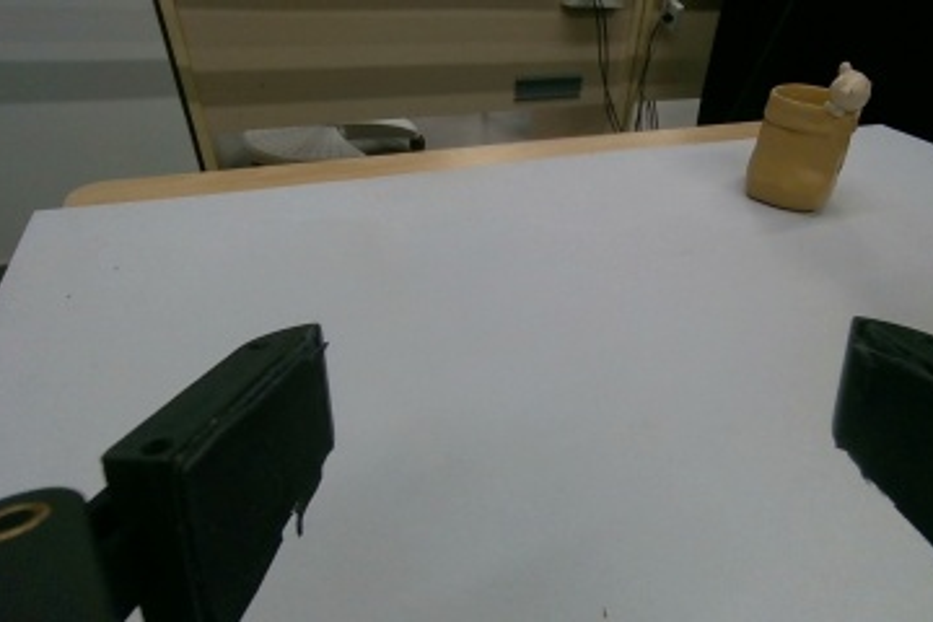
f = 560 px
Query: The tan cup at (799, 146) length? Tell me briefly.
Result: Judging from the image, the tan cup at (799, 146) is about 102mm long.
Query: To grasp the tan cup at (799, 146), what opening width is needed? Tell me briefly.
Result: The tan cup at (799, 146) measures 63mm across.
